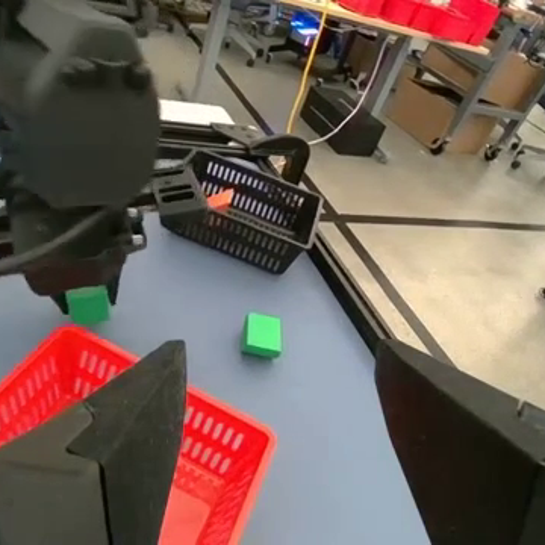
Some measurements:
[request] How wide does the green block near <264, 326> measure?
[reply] 3.2cm
